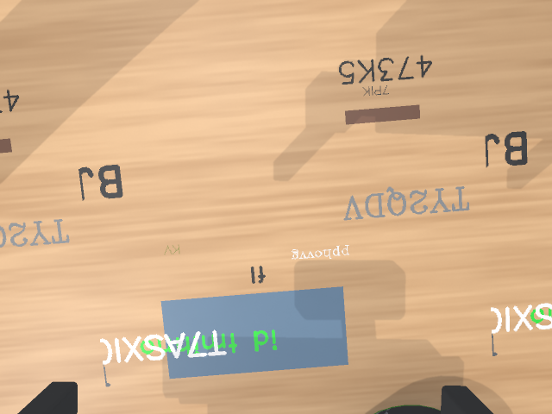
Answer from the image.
Input: the depth at the surface at column 309, row 231? (in millimeters) A rough figure will do. Digits only.
Output: 235
Input: the depth at the surface at column 413, row 82? (in millimeters) A rough figure will do. Digits only.
Output: 227
Input: the depth at the surface at column 131, row 245? (in millimeters) A rough figure will do. Digits only.
Output: 235
Input: the depth at the surface at column 149, row 231? (in millimeters) A rough figure will do. Digits only.
Output: 234
Input: the depth at the surface at column 247, row 263? (in millimeters) A rough figure will do. Digits only.
Output: 236
Input: the depth at the surface at column 153, row 210? (in millimeters) A rough figure will do. Digits only.
Output: 233
Input: How far is the surface at column 412, row 404 from me, looking through this camera? (in millimeters) A rough figure will do. Digits only.
Output: 245
